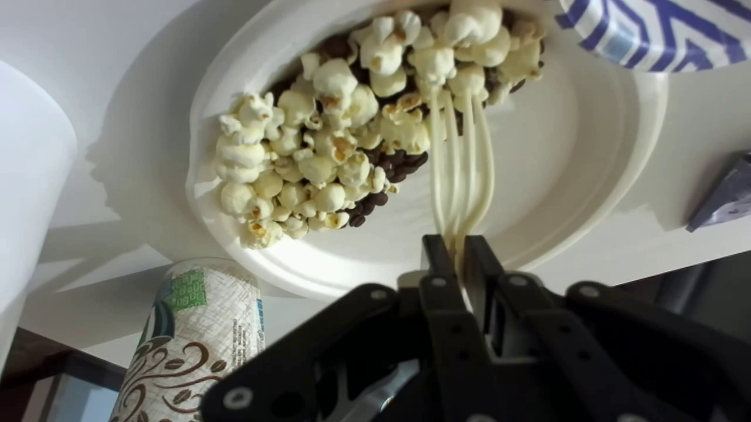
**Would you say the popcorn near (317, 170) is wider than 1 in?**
No.

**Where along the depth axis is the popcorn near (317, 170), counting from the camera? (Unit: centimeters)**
From where the picture was taken, the popcorn near (317, 170) is about 18.0 cm away.

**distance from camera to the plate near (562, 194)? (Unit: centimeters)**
The distance from the camera to the plate near (562, 194) is 24.3 cm.

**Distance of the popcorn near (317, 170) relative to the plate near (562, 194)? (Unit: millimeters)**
The distance from the plate near (562, 194) to the popcorn near (317, 170) is 144 mm.

